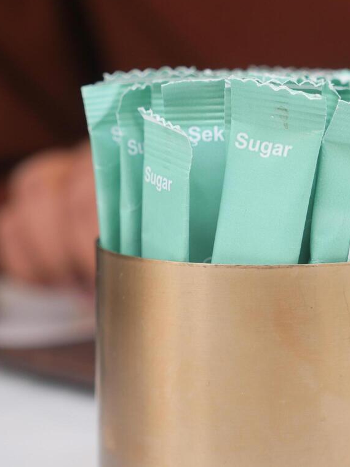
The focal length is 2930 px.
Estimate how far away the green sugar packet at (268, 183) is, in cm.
61.5
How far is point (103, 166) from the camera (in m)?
0.640
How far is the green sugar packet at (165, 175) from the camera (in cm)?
61.9
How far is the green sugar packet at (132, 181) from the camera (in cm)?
63.3
